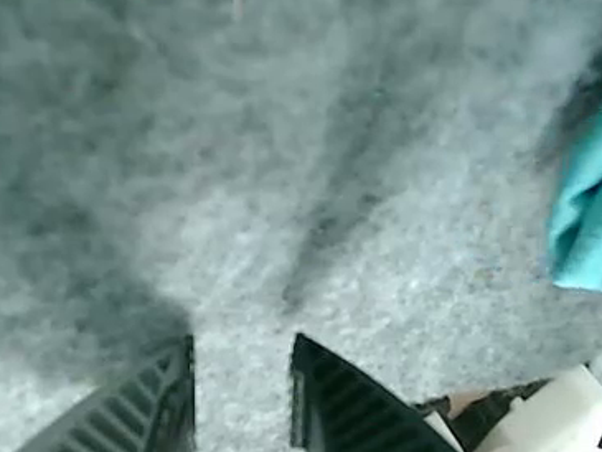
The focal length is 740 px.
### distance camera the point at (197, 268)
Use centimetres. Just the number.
10.3

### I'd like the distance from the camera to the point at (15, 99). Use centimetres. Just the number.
7.2

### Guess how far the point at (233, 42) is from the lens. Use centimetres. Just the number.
7.9

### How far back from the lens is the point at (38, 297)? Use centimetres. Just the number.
9.3

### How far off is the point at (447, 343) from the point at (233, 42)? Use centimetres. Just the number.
10.3

